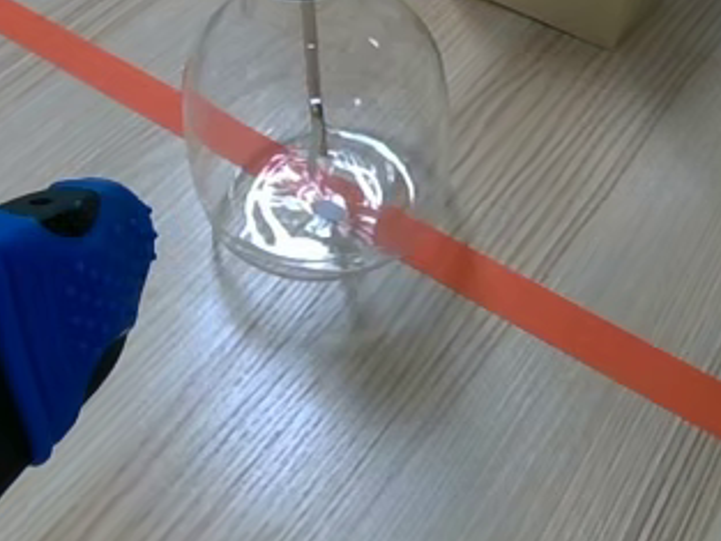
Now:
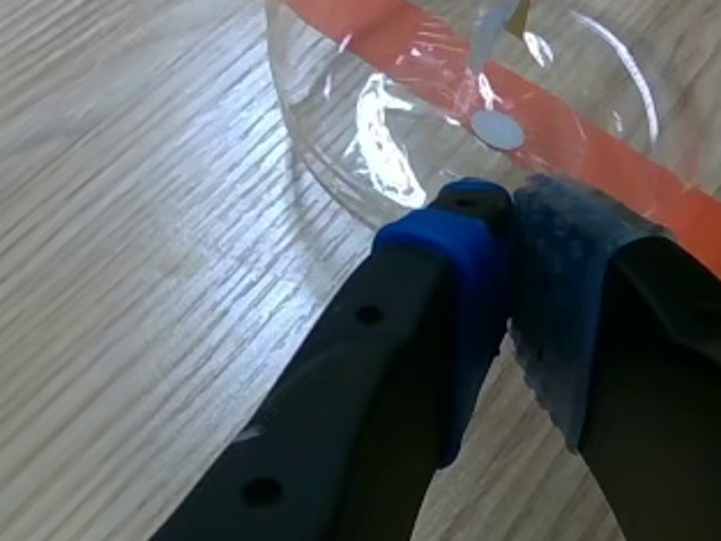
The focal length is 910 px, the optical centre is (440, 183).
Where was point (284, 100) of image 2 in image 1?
[206, 206]
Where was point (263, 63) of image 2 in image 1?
[193, 187]
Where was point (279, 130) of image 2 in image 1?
[205, 221]
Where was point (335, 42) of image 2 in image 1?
[235, 169]
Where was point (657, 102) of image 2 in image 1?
[415, 185]
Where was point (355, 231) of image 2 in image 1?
[248, 269]
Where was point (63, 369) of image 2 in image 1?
hidden
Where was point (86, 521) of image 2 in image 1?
[109, 419]
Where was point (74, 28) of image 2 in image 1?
[89, 172]
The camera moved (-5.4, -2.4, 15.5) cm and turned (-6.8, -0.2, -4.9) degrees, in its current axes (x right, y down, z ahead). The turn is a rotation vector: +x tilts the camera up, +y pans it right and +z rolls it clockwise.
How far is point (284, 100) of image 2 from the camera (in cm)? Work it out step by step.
In image 1: (206, 206)
Lens distortion: small
Corrected for the turn = (206, 206) rotated by (6.8, 0.2, 4.9) degrees = (212, 78)
Parallax in x = 212 − 284 = -72 px
Pixels from centre = 212 − 440 = -228 px
Depth = (focal length × move right − pixels from centre × move ahead) ÷ parallax = (910 × (-5.4) − (-228) × 15.5) ÷ (-72) = (-4914 − (-3534)) ÷ (-72) = -1380 ÷ (-72) = 19.2 cm
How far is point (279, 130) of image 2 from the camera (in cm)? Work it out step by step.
In image 1: (205, 221)
Lens distortion: small
Corrected for the turn = (205, 221) rotated by (6.8, 0.2, 4.9) degrees = (210, 93)
Parallax in x = 210 − 279 = -69 px
Pixels from centre = 210 − 440 = -230 px
Depth = (focal length × move right − pixels from centre × move ahead) ÷ parallax = (910 × (-5.4) − (-230) × 15.5) ÷ (-69) = (-4914 − (-3565)) ÷ (-69) = -1349 ÷ (-69) = 19.6 cm
